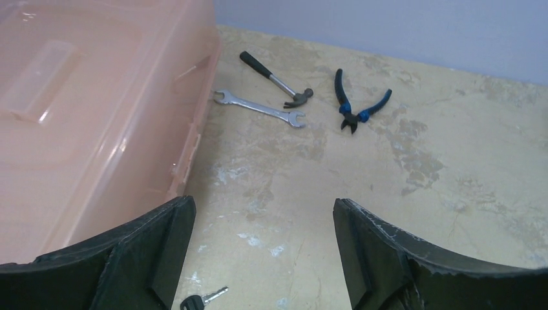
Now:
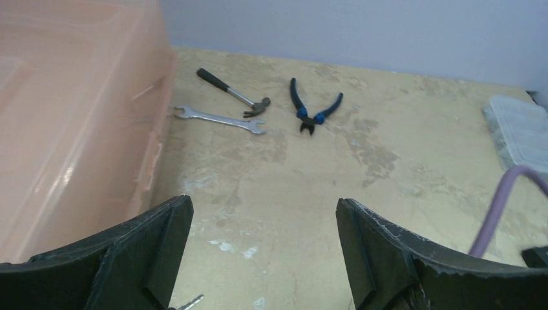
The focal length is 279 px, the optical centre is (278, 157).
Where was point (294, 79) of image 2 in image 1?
[340, 69]
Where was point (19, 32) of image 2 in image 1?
[73, 15]
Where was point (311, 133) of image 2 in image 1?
[352, 131]
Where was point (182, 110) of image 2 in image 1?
[222, 95]
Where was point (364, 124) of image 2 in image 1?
[411, 127]
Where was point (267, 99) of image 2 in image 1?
[310, 90]
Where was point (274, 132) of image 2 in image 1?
[314, 127]
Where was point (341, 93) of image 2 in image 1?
[389, 90]
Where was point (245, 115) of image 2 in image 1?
[285, 106]
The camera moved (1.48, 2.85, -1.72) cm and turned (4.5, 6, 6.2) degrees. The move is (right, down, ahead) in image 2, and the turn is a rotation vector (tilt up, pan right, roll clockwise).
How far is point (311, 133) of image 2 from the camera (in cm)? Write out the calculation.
Same point in image 1: (352, 131)
Lens distortion: small
Without the rotation = (352, 131) rotated by (-4.5, -6, -6.2) degrees = (319, 147)
Shift in y = 147 - 133 = 14 px
Pixels from centre = 147 - 157 = -10 px
Depth = (focal length * move down - pixels from centre * move ahead) / shift = (279 * 2.85 - (-10) * (-1.72)) / 14 = (795.15 - 17.2) / 14 = 777.95 / 14 = 55.6 cm
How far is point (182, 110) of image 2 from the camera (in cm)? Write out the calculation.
Same point in image 1: (222, 95)
Lens distortion: small
Without the rotation = (222, 95) rotated by (-4.5, -6, -6.2) degrees = (187, 124)
Shift in y = 124 - 110 = 14 px
Pixels from centre = 124 - 157 = -33 px
Depth = (focal length * move down - pixels from centre * move ahead) / shift = (279 * 2.85 - (-33) * (-1.72)) / 14 = (795.15 - 56.76) / 14 = 738.39 / 14 = 52.7 cm
